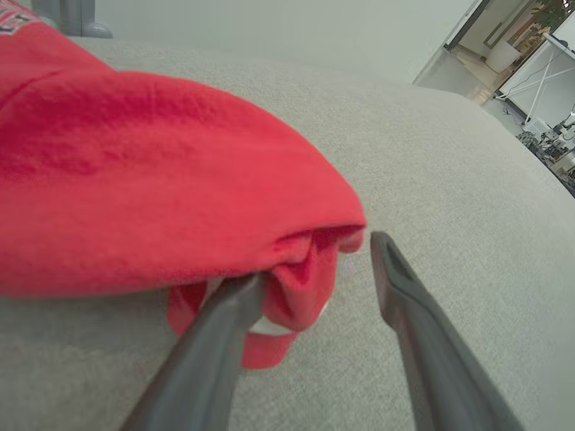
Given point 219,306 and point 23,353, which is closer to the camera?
point 219,306

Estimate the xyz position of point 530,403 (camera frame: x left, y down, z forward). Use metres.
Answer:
(-0.180, 0.140, 0.197)

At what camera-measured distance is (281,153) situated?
11.6 cm

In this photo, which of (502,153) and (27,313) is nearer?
(27,313)

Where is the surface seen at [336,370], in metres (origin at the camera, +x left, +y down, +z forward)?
(-0.026, 0.082, 0.154)

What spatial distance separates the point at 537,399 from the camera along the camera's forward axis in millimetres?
203

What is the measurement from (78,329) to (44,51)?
11.6 cm

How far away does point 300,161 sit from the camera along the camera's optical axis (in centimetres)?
11.7

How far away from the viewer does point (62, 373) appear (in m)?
0.118

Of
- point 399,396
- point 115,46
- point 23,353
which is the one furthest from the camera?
point 115,46

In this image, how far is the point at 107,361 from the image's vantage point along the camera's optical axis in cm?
12.4

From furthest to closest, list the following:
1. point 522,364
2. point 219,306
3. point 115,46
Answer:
point 115,46 > point 522,364 > point 219,306

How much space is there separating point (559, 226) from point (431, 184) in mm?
291

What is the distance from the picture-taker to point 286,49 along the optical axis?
67.5cm

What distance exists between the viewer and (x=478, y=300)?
231 mm

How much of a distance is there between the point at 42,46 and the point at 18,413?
14.3cm

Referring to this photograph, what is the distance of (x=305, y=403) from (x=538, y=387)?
20.4cm

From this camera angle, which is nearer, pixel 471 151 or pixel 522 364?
pixel 522 364

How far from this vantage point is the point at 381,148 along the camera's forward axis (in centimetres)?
31.6

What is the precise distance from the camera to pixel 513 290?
0.863 ft

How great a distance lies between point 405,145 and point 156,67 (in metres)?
0.273

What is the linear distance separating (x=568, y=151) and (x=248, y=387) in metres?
2.152

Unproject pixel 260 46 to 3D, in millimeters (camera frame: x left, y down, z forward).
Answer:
(58, -369, 638)
